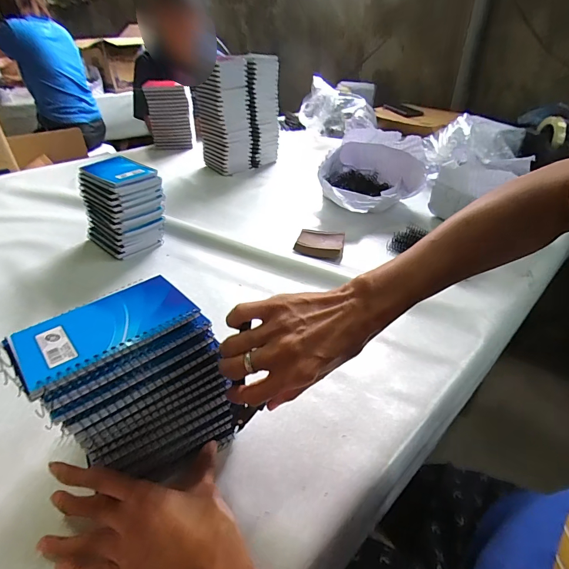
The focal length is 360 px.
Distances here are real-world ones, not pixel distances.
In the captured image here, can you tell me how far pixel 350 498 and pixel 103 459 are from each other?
0.216 meters

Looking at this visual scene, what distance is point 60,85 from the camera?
194.6cm

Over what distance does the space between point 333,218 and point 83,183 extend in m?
0.515

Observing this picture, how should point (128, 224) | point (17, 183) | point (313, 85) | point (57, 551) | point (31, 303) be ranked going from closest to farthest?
point (57, 551)
point (31, 303)
point (128, 224)
point (17, 183)
point (313, 85)

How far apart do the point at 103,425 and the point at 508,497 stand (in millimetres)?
480

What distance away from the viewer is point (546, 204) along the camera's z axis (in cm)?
30.8

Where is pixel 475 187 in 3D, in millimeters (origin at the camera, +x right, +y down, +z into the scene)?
(353, -180, 662)

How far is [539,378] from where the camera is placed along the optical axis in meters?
1.590

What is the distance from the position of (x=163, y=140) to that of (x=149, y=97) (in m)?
0.149

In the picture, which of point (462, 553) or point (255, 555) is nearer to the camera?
point (255, 555)

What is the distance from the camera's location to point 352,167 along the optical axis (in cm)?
96.0

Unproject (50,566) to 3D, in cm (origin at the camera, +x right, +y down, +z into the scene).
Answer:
(-18.2, 22.0, 27.9)

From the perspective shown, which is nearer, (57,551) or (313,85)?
(57,551)

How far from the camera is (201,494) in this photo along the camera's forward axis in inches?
11.39

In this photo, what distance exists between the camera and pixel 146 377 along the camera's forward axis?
0.290m

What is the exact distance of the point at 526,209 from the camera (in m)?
0.309

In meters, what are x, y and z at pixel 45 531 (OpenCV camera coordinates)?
(-0.201, 0.208, 0.301)

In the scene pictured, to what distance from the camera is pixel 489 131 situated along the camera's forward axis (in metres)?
1.045

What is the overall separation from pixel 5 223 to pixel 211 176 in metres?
0.531

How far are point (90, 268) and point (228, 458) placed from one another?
471 millimetres

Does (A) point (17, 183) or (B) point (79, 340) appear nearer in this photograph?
(B) point (79, 340)

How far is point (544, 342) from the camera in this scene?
1.605 metres

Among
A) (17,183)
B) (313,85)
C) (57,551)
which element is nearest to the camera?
(57,551)
